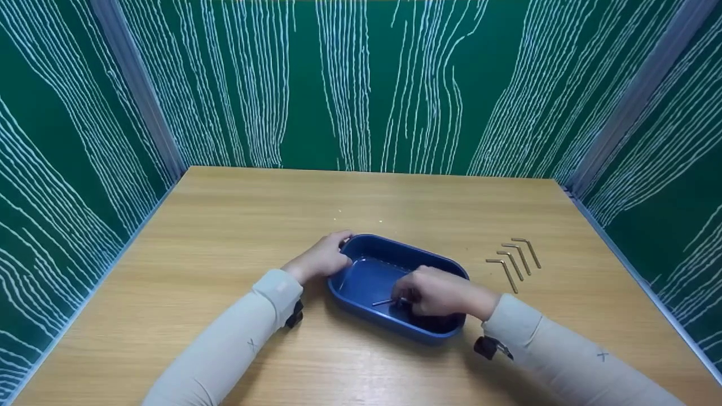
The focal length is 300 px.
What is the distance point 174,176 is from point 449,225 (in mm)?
808

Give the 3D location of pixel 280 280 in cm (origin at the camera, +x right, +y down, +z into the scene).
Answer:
(-10.5, 11.8, 47.0)

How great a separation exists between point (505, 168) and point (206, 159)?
0.90 meters

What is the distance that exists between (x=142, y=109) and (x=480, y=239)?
2.974 feet

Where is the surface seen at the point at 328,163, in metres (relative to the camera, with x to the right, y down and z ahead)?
(-0.056, -0.127, 0.890)

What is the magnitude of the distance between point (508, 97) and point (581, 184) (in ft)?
1.25

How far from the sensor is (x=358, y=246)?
61.7 cm

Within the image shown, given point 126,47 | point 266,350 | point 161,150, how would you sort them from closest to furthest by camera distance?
point 266,350 < point 126,47 < point 161,150

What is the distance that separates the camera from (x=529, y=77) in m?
0.70

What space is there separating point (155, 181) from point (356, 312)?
0.69 metres

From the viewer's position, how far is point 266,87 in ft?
2.44

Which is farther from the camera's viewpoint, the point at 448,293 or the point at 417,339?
the point at 417,339

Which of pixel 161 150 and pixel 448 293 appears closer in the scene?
pixel 448 293

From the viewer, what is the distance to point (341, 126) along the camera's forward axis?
2.650 ft

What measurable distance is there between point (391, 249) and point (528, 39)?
0.55 metres

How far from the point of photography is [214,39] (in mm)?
673

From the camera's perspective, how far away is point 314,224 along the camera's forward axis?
0.72m

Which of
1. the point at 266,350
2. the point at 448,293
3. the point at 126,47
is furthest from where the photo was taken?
the point at 126,47

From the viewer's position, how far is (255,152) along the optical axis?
0.88m

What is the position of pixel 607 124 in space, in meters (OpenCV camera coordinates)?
(0.683, -0.211, 0.779)

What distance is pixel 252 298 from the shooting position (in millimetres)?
442

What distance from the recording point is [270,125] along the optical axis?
2.677ft

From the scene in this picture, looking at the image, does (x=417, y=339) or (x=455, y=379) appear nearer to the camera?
(x=455, y=379)
